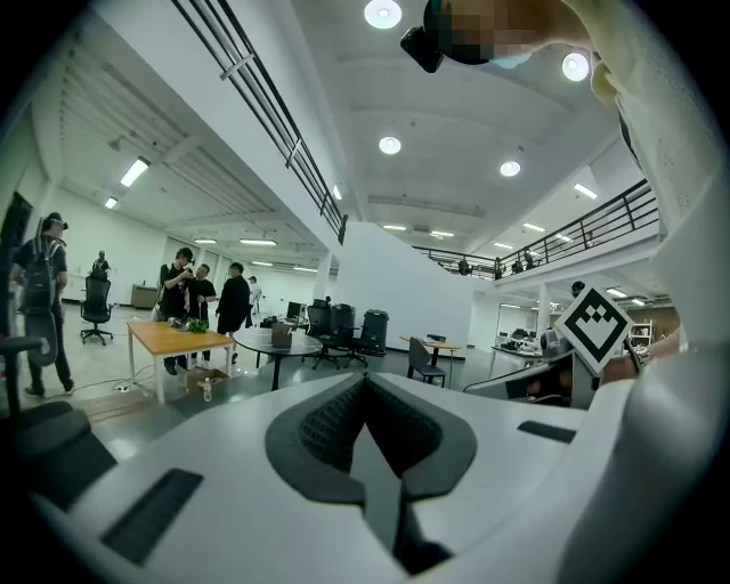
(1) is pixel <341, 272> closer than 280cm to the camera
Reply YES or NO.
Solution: NO.
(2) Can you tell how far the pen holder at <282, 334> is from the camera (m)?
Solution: 1.338m or so.
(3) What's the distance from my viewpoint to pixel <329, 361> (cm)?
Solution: The depth is 321.0cm.
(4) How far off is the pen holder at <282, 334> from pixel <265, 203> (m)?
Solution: Somewhere around 2.607m.
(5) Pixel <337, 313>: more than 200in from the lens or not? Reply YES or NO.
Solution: NO.
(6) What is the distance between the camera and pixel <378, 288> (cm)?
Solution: Depth: 496.5cm.
